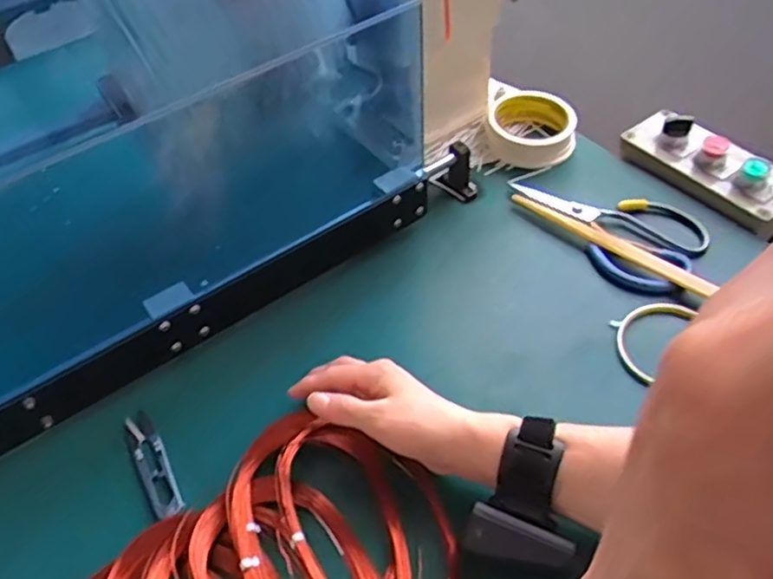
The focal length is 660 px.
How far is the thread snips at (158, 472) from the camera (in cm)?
50.2
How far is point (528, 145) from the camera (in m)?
0.714
